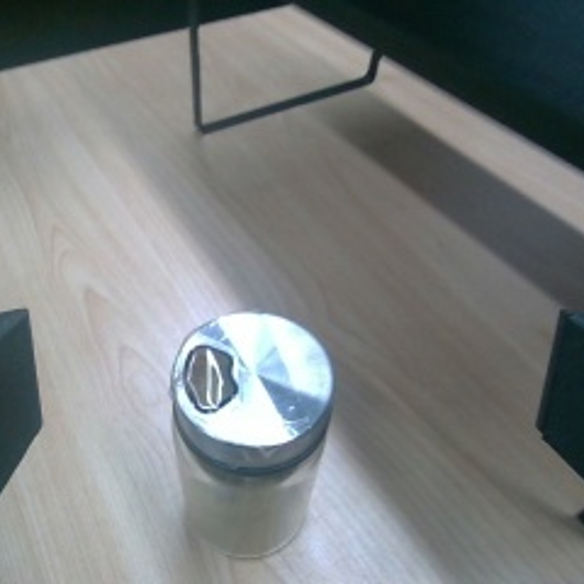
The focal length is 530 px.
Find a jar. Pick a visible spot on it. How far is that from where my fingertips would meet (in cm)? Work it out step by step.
Where the fingertips would meet: at (282, 322), depth ~ 11.2 cm
Jar: at (254, 383), depth ~ 23.8 cm
Forward = object depth - fingertip depth = 23.8 - 11.2 = 12.6 cm
Right of the fingertips ~ -0.2 cm
Down from the fingertips ~ 3.5 cm
Distance = sqrt(forward**2 + right**2 + down**2) = sqrt(12.6**2 + (-0.2)**2 + 3.5**2) = 13.1 cm
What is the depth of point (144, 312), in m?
0.428
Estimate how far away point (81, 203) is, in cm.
52.7
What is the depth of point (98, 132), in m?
0.624
